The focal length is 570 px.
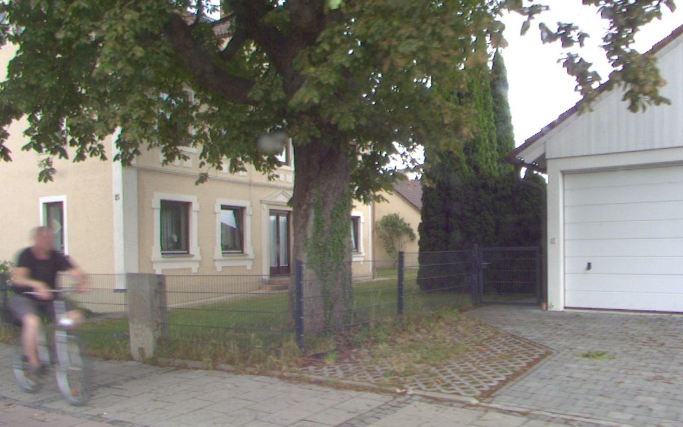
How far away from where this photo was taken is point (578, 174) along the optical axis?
9.16 m

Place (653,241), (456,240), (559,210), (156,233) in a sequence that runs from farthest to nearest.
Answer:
(156,233) > (456,240) > (559,210) > (653,241)

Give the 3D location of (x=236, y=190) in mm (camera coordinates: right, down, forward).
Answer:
(-3034, -618, 17148)

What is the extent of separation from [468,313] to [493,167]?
6.93 metres

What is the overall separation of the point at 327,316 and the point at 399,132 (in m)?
2.61

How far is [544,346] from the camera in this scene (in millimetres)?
6633

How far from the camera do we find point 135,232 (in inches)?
566

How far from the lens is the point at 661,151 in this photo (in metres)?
8.24

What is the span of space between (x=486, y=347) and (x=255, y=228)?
467 inches

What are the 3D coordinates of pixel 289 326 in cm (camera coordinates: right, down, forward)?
(-72, 153, 802)

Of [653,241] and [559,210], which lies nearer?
[653,241]

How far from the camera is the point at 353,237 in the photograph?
26.7 ft

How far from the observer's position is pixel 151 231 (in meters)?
14.8

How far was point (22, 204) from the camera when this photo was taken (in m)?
16.9

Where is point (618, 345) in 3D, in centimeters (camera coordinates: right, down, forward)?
(337, 154, 646)

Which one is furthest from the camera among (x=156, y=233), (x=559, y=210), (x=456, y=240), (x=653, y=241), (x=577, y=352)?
(x=156, y=233)

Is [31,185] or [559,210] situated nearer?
[559,210]

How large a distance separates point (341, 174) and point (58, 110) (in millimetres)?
4116

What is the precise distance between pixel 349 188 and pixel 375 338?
2035mm

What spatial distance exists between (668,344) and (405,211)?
23.1 metres

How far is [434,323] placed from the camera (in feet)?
27.7

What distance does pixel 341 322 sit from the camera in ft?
25.4

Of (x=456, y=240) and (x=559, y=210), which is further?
(x=456, y=240)
